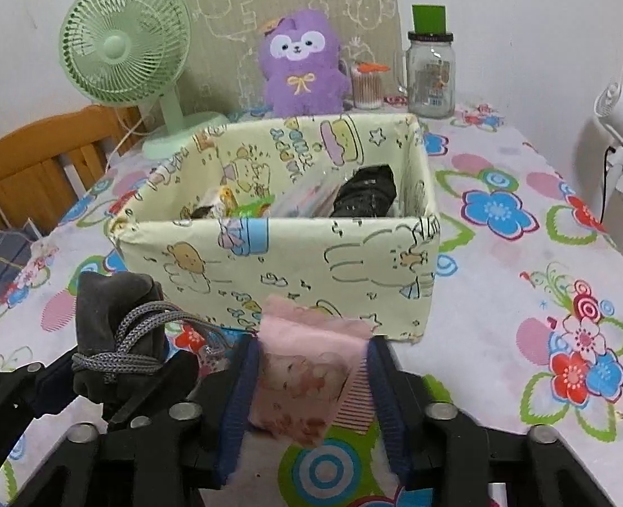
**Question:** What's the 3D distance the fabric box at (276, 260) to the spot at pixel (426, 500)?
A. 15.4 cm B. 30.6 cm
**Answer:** A

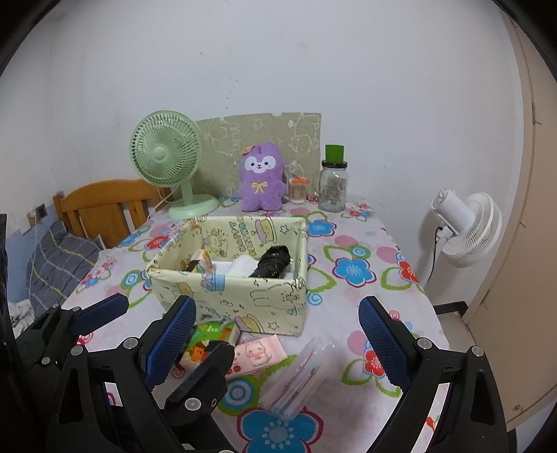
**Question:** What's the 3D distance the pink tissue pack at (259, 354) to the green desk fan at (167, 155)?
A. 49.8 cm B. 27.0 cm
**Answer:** A

